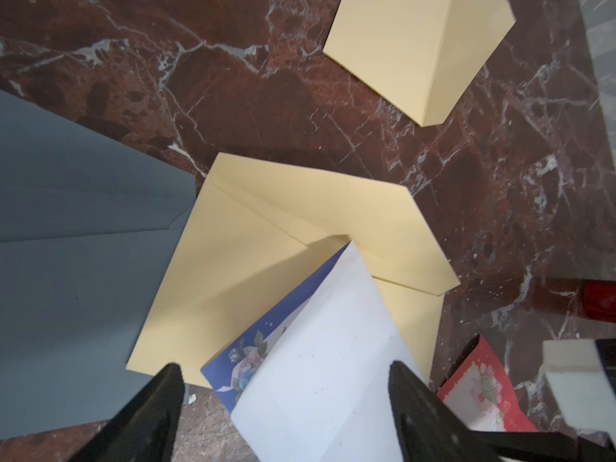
<question>So which is further, the cream envelope seen at (238, 247) or the point at (487, 381)?
(A) the point at (487, 381)
(B) the cream envelope seen at (238, 247)</question>
<answer>(A)</answer>
<question>Say which is nearer to the lens: the point at (151, 282) or the yellow envelope seen at (318, 208).
(A) the yellow envelope seen at (318, 208)
(B) the point at (151, 282)</question>
<answer>(B)</answer>
<question>Depth difference? the point at (471, 29) vs. the point at (100, 58).
(A) 6.6 centimetres
(B) 1.9 centimetres
(C) 3.6 centimetres
(D) 12.1 centimetres</question>
<answer>(D)</answer>
<question>Please determine how far apart the cream envelope seen at (238, 247) and the yellow envelope seen at (318, 208) are.
(A) 13.2 centimetres
(B) 2.8 centimetres
(C) 6.1 centimetres</question>
<answer>(C)</answer>
